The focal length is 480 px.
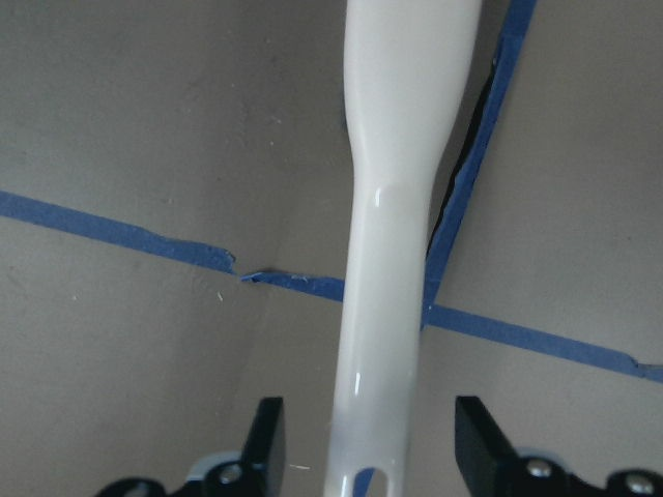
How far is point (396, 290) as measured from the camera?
13.8cm

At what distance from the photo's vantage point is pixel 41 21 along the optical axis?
178 millimetres

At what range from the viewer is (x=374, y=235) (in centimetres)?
14.1

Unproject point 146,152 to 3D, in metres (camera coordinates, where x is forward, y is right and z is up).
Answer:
(0.191, -0.076, 0.037)

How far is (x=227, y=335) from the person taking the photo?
211 millimetres

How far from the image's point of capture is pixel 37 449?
0.220 metres

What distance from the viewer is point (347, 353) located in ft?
0.452

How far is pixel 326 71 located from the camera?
0.613 ft

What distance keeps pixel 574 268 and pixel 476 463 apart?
0.113 meters

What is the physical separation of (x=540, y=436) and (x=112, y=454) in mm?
203

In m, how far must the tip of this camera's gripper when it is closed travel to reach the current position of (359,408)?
0.029

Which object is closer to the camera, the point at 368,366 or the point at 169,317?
the point at 368,366

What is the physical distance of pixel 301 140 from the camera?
0.193m

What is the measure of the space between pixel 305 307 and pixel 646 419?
17.5cm

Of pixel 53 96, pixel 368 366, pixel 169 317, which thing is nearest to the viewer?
pixel 368 366

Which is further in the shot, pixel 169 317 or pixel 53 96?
pixel 169 317

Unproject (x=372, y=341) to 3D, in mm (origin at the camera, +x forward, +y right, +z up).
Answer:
(136, 10, -27)

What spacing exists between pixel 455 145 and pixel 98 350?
176 millimetres

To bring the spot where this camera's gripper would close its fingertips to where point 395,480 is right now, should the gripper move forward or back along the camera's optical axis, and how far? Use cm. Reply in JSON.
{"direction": "back", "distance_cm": 2.4}

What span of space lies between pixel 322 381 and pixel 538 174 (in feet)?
0.427

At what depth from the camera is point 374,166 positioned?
141mm

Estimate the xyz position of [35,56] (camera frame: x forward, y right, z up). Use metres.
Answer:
(0.181, -0.115, 0.072)

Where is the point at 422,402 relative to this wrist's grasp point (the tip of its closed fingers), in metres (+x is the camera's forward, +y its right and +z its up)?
(0.063, 0.028, -0.013)

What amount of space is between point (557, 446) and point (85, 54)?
0.885 feet

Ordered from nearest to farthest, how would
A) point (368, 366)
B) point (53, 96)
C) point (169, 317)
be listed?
point (368, 366) → point (53, 96) → point (169, 317)

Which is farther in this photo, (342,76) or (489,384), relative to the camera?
(489,384)

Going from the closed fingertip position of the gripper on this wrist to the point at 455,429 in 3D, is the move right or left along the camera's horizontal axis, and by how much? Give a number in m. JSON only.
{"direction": "right", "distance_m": 0.028}
